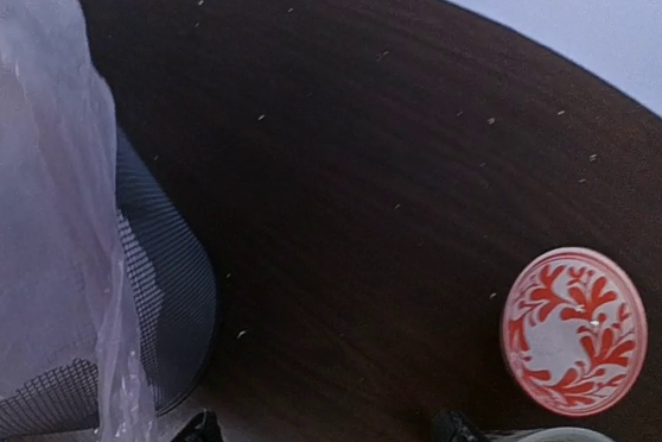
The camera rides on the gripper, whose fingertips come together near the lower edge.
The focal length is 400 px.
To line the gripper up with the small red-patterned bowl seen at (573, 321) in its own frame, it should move 18.9 centimeters to the right and 8.8 centimeters down.
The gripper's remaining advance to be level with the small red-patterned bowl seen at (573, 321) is 14.4 centimeters.
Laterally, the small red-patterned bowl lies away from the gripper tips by 18.9 centimeters to the right.
